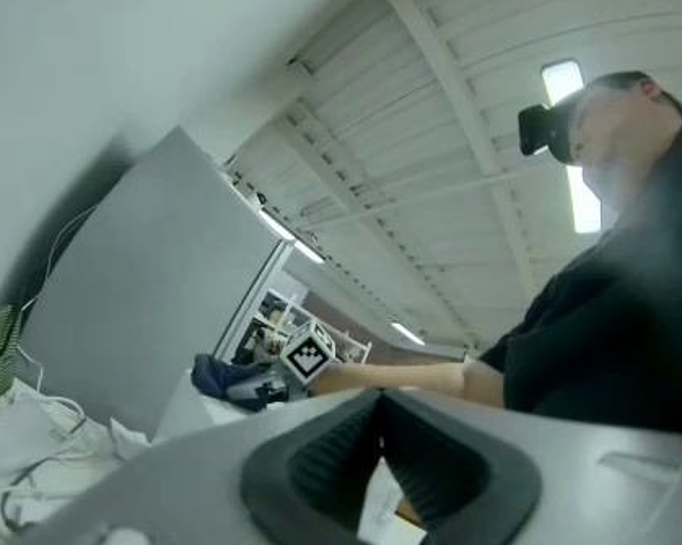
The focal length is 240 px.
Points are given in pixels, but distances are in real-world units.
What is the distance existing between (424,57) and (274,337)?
233.3 cm

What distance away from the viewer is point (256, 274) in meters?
0.807

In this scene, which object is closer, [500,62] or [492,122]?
[500,62]

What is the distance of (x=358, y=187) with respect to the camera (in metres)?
2.488

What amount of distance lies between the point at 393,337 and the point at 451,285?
1817 millimetres

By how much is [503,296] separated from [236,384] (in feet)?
11.542

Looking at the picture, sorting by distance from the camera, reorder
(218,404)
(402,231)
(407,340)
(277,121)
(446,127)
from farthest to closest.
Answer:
(407,340) > (402,231) > (277,121) > (446,127) > (218,404)

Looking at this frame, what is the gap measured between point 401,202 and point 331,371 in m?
1.999

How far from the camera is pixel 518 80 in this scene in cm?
98.8

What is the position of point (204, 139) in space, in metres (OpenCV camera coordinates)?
(-0.744, -0.704, 1.147)

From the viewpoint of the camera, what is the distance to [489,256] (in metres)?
2.437

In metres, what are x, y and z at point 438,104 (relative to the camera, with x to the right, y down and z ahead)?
(0.643, -1.151, 1.392)

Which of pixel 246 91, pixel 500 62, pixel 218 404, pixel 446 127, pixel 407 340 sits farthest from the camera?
pixel 407 340

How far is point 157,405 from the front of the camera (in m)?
0.571

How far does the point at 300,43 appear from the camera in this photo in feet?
3.786

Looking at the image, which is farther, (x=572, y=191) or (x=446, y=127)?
(x=446, y=127)

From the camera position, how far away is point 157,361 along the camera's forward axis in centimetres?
58.1

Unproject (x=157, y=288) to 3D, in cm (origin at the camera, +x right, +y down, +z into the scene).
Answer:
(-48.8, 4.4, 58.2)

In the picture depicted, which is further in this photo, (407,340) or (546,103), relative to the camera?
(407,340)

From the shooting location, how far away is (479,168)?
1654 mm

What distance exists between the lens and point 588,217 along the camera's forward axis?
42.32 inches

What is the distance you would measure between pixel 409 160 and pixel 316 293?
289.2 cm

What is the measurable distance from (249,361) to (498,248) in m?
2.649
